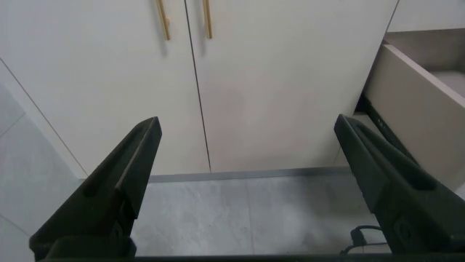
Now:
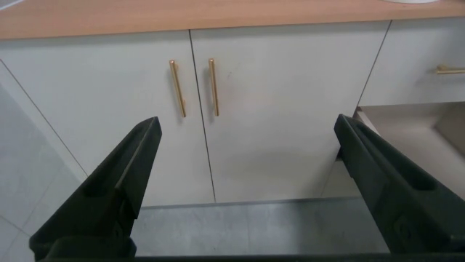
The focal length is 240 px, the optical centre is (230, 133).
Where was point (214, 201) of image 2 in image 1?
[210, 170]
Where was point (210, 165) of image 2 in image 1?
[203, 120]
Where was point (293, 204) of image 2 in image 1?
[300, 177]
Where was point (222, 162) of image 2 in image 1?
[218, 116]
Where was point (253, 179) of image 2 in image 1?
[255, 141]
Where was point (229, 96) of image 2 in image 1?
[224, 14]
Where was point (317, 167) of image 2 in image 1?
[330, 126]
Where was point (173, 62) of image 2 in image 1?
out of view
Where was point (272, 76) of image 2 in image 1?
out of view
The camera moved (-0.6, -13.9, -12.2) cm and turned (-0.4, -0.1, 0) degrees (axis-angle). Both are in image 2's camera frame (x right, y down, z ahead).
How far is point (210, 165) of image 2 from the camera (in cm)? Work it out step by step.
Match in image 1: (203, 120)
Lens distortion: small
Without the rotation = (203, 120) rotated by (0.4, 0.1, 0) degrees = (203, 118)
Shift in y = 118 - 165 = -47 px
Pixels from centre = 118 - 133 = -15 px
Depth = (focal length × move down - pixels from centre × move ahead) / shift = (240 × (-13.9) - (-15) × (-12.2)) / (-47) = (-3336 - 183) / (-47) = -3519 / (-47) = 74.9 cm
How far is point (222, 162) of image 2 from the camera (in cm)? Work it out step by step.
Match in image 1: (218, 116)
Lens distortion: small
Without the rotation = (218, 116) rotated by (0.4, 0.1, 0) degrees = (218, 114)
Shift in y = 114 - 162 = -48 px
Pixels from centre = 114 - 133 = -19 px
Depth = (focal length × move down - pixels from centre × move ahead) / shift = (240 × (-13.9) - (-19) × (-12.2)) / (-48) = (-3336 - 231.8) / (-48) = -3567.8 / (-48) = 74.3 cm
